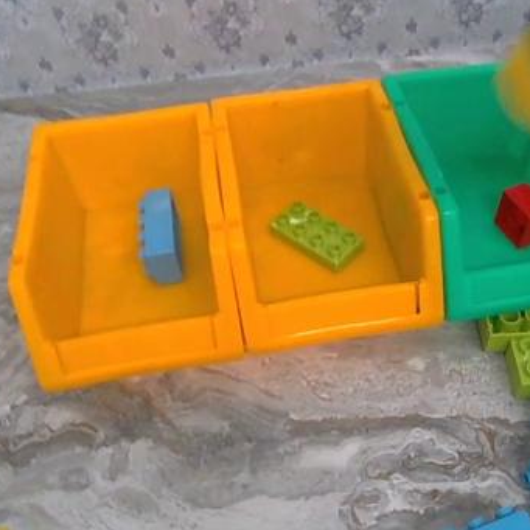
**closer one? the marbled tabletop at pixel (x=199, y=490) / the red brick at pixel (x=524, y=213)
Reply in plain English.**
The marbled tabletop is closer to the camera.

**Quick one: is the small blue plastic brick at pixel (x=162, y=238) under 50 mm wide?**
yes

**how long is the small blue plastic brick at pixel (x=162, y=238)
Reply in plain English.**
Somewhere around 67 mm.

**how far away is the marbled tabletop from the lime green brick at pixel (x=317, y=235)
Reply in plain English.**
Looks like 192 mm.

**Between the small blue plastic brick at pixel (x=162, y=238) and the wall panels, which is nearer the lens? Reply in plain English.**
The nearer one is the small blue plastic brick.

